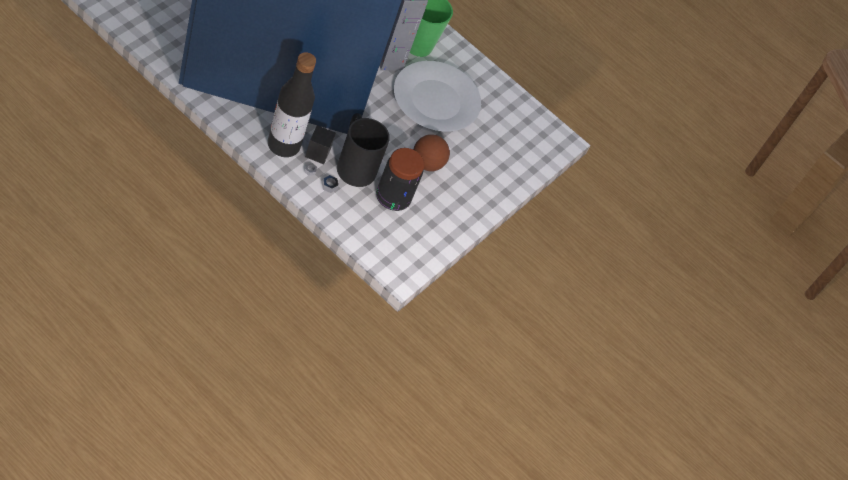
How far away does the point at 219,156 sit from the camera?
3280mm

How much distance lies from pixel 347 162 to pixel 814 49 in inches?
80.58

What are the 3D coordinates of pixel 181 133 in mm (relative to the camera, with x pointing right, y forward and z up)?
(-570, 3290, 250)

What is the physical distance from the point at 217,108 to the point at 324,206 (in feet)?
0.89

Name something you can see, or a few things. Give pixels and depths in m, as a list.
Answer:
- block (320, 144): 2.446 m
- plate (437, 96): 2.636 m

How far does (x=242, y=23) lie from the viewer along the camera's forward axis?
7.712ft

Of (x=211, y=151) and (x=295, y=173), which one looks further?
(x=211, y=151)

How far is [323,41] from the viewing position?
7.723ft

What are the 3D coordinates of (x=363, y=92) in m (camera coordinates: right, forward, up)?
(-0.105, 2.440, 0.257)

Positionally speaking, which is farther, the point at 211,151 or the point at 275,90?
the point at 211,151

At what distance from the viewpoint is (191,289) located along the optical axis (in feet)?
10.05

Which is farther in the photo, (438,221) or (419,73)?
(419,73)

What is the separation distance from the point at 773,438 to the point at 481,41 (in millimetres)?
1270

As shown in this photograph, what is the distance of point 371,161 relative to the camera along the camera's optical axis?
2.42 m

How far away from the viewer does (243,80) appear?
2465 millimetres

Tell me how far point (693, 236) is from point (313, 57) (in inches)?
58.99

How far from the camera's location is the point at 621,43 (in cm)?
382.3

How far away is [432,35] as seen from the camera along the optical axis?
2.63 metres
